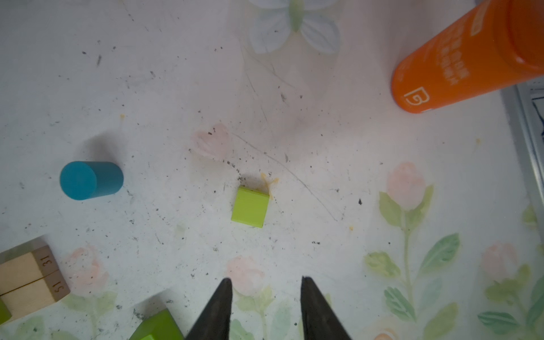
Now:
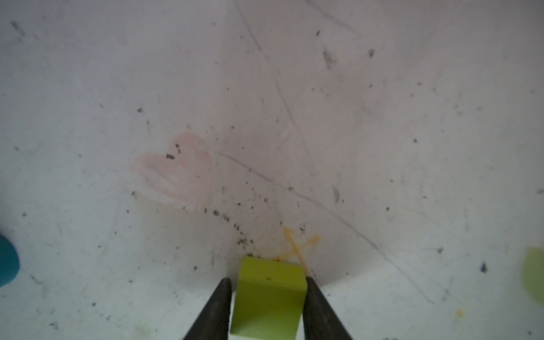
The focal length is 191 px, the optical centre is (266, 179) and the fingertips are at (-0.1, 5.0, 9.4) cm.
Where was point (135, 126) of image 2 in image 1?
[195, 118]
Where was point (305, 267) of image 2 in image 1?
[270, 195]
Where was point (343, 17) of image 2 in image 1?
[289, 81]
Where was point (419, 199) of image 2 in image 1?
[325, 163]
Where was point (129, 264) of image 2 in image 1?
[181, 187]
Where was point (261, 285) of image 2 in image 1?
[248, 192]
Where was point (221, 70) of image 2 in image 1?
[237, 98]
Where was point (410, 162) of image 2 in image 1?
[320, 144]
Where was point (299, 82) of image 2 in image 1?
[270, 105]
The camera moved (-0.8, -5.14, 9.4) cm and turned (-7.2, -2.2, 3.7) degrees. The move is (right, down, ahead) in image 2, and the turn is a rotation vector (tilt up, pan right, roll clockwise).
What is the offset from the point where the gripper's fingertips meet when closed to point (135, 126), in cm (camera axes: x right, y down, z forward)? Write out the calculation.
Same point in image 1: (195, 118)
Lens distortion: small
With the camera's turn undone = (195, 118) rotated by (7.2, 2.2, -3.7) degrees = (195, 96)
Disparity in x = 195 − 135 = 60 px
Pixels from centre = 195 − 266 = -71 px
Depth = (focal length × move right − pixels from centre × move ahead) / disparity = (191 × (-0.8) − (-71) × 9.4) / 60 = (-152.8 − (-667.4)) / 60 = 514.6 / 60 = 8.6 cm
Right of the camera = (x − centre x) × depth / focal length = (135 − 266) × 8.6 / 191 = -5.9 cm
Down from the camera = (y − centre y) × depth / focal length = (126 − 179) × 8.6 / 191 = -2.4 cm
Offset = (right, down, depth) − fingertips = (-5.9, -2.4, 8.6) − (-0.1, 5.0, 9.4) = (-5.8, -7.4, -0.8) cm
If I closed now, would that point be between the fingertips? no
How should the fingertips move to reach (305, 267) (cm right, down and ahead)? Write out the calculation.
Same point in image 1: (270, 195)
Lens distortion: small
With the camera's turn undone = (270, 195) rotated by (7.2, 2.2, -3.7) degrees = (278, 170)
Disparity in y = 170 − 267 = -97 px
Pixels from centre = 170 − 179 = -9 px
Depth = (focal length × move down − pixels from centre × move ahead) / disparity = (191 × (-5.14) − (-9) × 9.4) / (-97) = (-981.74 − (-84.6)) / (-97) = -897.14 / (-97) = 9.2 cm
Right of the camera ≈ 1.9 cm
Down from the camera ≈ 4.0 cm
Offset = (right, down, depth) − fingertips = (1.9, 4.0, 9.2) − (-0.1, 5.0, 9.4) = (2.0, -1.0, -0.2) cm
If I closed now, would that point be between the fingertips? maybe
